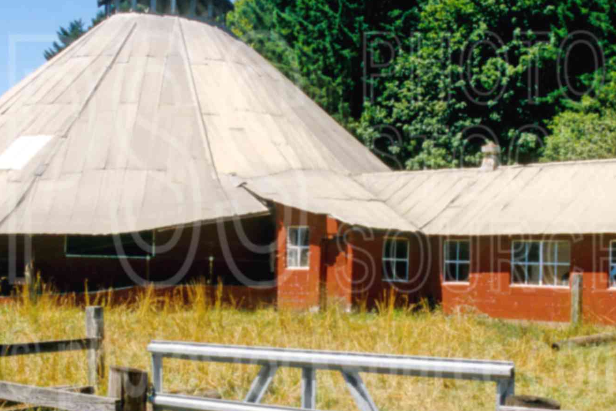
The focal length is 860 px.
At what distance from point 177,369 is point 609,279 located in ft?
45.6

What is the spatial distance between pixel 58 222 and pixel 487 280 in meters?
12.0

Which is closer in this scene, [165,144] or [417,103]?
[165,144]

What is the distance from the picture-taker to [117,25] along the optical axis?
35.2m

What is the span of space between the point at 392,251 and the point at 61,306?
9591 mm

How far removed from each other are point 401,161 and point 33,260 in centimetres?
2129

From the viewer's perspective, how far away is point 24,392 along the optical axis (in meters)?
6.82

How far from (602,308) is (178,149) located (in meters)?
13.9

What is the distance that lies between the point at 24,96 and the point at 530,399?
29.6 metres

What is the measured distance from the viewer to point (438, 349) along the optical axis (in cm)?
1354

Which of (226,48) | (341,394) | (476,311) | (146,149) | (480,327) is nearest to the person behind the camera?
(341,394)

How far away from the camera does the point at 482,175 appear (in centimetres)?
2643

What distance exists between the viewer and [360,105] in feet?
148

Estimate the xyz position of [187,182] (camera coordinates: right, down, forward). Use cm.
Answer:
(-361, -70, 2603)

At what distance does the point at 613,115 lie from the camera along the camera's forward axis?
34897 mm

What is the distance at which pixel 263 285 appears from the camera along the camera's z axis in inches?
962

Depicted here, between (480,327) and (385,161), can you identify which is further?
(385,161)

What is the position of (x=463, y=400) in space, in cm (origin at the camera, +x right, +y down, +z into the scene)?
(196, 246, 1078)

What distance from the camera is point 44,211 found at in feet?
81.1

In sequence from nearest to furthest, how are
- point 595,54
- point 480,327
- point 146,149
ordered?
point 480,327, point 146,149, point 595,54

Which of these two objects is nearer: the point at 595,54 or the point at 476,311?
the point at 476,311

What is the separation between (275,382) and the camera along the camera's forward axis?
11043 millimetres

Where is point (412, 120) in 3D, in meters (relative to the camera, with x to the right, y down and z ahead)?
(4.93, -4.02, 40.96)
